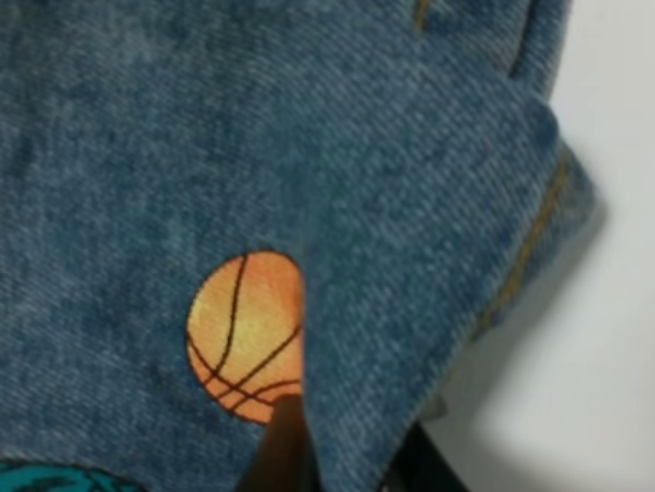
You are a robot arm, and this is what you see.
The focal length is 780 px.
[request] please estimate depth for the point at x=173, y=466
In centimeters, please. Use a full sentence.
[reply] From the viewpoint of this photo, the point at x=173, y=466 is 12.2 centimeters away.
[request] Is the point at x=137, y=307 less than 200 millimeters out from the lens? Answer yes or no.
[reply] Yes
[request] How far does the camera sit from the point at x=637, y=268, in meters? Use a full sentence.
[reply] The point at x=637, y=268 sits 0.106 meters from the camera.
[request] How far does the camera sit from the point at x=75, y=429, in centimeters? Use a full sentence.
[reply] The estimated depth of the point at x=75, y=429 from the camera is 12.2 centimeters.
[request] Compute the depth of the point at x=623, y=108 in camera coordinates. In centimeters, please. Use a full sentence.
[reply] The camera is separated from the point at x=623, y=108 by 10.3 centimeters.
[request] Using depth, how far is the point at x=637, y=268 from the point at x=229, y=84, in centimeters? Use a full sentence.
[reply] The real-world distance between the point at x=637, y=268 and the point at x=229, y=84 is approximately 6.2 centimeters.
